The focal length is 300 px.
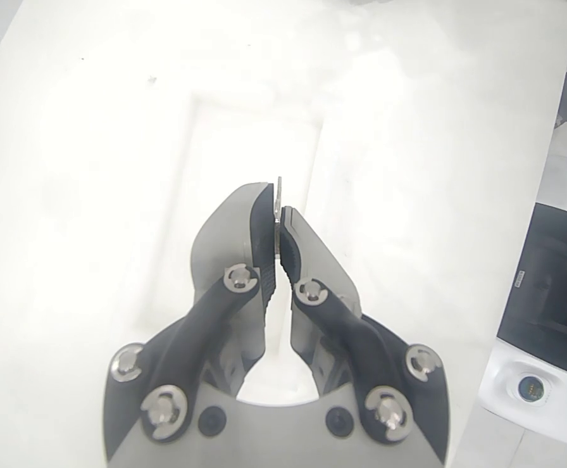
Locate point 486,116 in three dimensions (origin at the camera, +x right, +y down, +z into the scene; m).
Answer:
(0.212, -0.122, 0.302)

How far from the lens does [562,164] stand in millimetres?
630

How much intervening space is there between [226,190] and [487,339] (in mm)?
295

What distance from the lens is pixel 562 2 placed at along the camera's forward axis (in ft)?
1.001

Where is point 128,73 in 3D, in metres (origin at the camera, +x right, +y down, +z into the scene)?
(-0.161, -0.165, 0.296)

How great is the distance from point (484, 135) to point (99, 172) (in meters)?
0.394

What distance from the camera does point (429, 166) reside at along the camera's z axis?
0.987 feet

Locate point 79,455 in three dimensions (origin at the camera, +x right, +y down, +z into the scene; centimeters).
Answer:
(-19.8, 21.6, 28.9)

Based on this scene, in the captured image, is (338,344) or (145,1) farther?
(145,1)

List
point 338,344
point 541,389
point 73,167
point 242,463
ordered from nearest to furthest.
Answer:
point 242,463 → point 338,344 → point 73,167 → point 541,389

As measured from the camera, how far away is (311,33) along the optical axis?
11.83 inches

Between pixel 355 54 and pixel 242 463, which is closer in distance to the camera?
pixel 242 463

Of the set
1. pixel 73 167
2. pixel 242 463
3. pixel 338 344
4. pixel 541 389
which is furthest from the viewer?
pixel 541 389

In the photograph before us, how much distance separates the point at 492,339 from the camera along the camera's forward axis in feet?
0.981

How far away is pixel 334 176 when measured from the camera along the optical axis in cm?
29.9

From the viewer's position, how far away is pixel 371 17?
11.89 inches

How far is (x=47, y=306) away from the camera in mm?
290

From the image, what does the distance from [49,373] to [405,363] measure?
1.156ft

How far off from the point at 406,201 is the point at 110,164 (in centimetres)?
29.8

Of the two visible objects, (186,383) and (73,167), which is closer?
(186,383)

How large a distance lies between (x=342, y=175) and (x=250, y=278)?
0.748 feet

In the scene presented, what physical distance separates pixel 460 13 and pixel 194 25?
288 mm

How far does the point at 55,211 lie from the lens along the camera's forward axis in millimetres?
292
